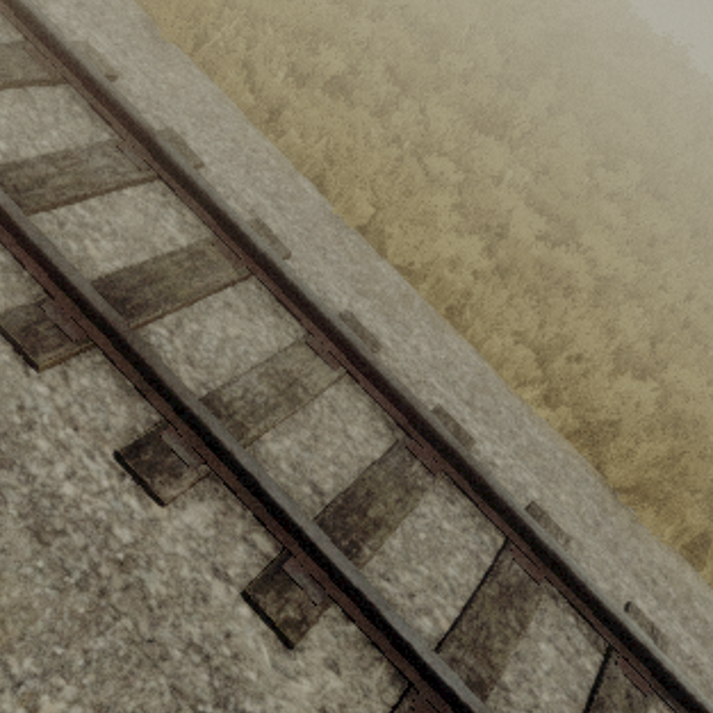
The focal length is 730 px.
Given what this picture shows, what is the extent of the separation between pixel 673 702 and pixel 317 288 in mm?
3819

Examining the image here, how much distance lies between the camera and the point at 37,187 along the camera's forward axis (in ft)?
15.1

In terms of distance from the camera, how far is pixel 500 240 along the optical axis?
9.62 metres

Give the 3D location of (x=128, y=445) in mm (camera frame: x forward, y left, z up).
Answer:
(3719, 1216, -475)

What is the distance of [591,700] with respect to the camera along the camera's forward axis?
4.49 meters

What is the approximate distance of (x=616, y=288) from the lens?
10680 millimetres

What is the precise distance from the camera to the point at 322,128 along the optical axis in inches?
328

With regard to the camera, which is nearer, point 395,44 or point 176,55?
point 176,55

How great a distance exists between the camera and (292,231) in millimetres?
6233

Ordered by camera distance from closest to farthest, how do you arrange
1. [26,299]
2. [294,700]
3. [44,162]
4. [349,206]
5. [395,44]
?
1. [294,700]
2. [26,299]
3. [44,162]
4. [349,206]
5. [395,44]

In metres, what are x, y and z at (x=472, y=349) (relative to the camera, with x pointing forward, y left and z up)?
(7.05, -1.02, 0.00)

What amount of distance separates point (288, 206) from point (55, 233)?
2460 mm

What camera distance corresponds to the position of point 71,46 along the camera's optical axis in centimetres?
552

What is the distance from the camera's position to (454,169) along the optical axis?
9.25 m

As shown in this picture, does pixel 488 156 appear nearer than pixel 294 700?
No

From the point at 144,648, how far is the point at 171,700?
28 cm

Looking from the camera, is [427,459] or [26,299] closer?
[26,299]

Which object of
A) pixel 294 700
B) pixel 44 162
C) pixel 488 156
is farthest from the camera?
pixel 488 156

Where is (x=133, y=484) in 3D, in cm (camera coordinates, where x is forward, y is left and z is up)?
(365, 118, -67)

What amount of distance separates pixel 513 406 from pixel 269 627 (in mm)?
3658

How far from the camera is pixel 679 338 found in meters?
10.1

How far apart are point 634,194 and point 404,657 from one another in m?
10.5

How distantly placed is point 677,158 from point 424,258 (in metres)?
10.7
